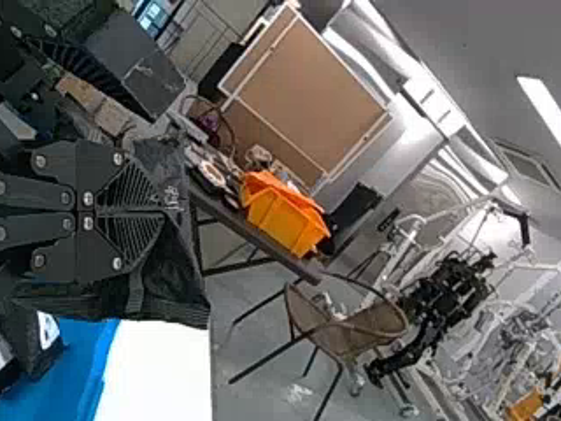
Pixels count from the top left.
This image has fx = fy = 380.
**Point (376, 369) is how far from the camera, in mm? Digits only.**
3077

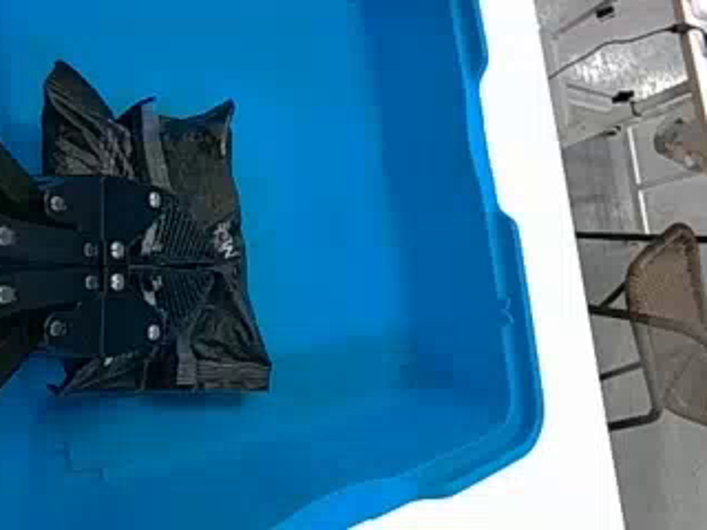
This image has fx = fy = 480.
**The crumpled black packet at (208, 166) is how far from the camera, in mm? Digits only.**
195

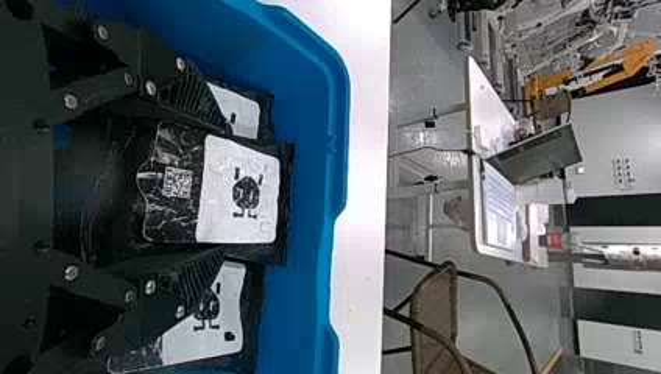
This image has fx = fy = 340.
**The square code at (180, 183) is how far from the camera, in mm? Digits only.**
175

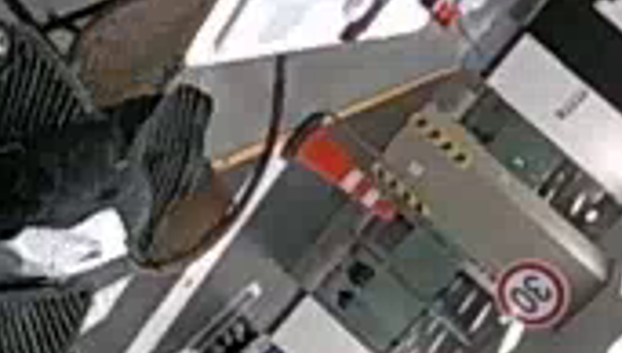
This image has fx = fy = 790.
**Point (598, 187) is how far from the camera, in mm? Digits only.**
9343

